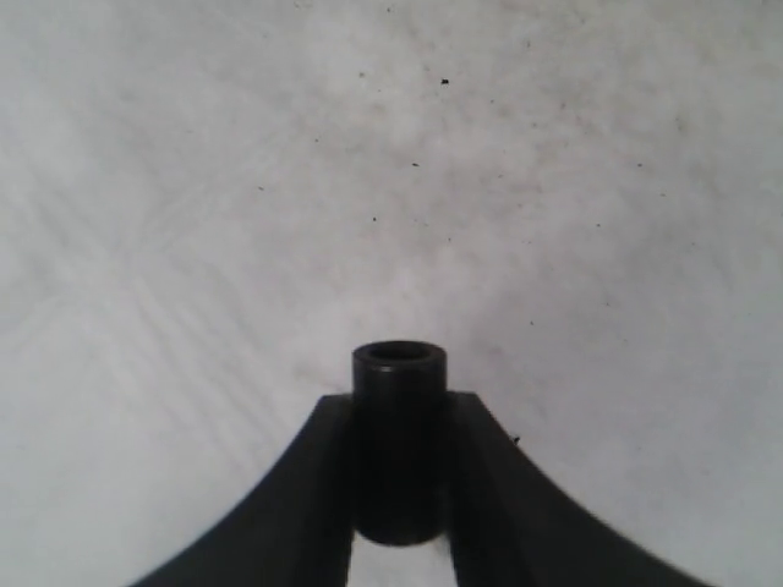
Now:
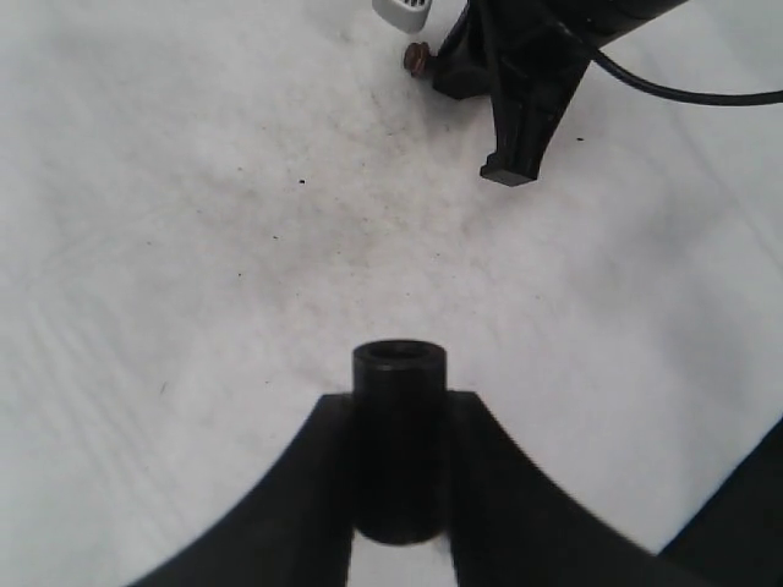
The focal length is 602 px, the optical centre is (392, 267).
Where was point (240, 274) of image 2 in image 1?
[375, 218]
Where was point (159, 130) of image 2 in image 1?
[255, 32]
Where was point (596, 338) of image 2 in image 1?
out of view
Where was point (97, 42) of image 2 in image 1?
out of view
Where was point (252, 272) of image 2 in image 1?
[390, 213]
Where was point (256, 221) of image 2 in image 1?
[388, 145]
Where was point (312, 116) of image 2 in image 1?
out of view
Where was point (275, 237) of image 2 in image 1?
[415, 164]
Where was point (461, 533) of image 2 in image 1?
on the gripper
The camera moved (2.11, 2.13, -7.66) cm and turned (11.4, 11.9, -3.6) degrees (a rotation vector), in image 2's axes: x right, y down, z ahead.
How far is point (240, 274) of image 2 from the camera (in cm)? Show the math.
In image 1: (375, 218)
Lens distortion: small
With the camera's turn undone = (375, 218) rotated by (-11.4, -11.9, 3.6) degrees = (246, 334)
Disparity in y = 334 - 274 = 60 px
Pixels from centre = 334 - 267 = 67 px
Depth = (focal length · move down - pixels from centre · move ahead) / disparity = (602 · 2.13 - 67 · (-7.66)) / 60 = (1282.26 - (-513.22)) / 60 = 1795.48 / 60 = 29.9 cm
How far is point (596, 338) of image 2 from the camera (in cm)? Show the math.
In image 1: out of view, so can't triangulate
Estimated depth ≈ 35.5 cm
